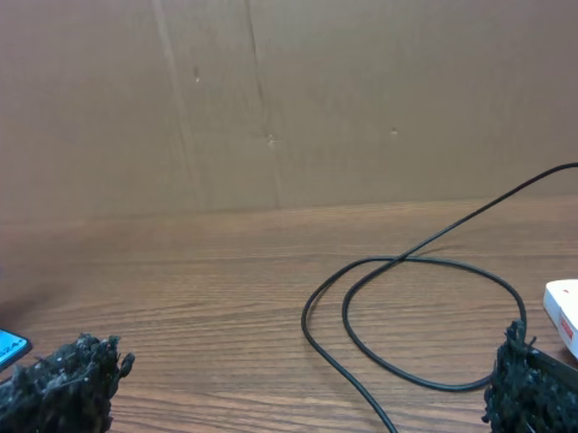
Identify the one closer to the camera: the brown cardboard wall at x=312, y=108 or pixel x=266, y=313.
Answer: Pixel x=266, y=313, it seems.
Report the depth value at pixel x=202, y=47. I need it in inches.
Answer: That's 23 inches.
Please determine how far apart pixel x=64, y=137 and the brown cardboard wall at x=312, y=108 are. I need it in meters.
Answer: Roughly 0.45 meters in a straight line.
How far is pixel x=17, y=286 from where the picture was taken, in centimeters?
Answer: Somewhere near 56 centimeters.
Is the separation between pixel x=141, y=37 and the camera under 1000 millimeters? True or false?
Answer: true
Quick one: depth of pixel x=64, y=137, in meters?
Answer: Looks like 0.71 meters.
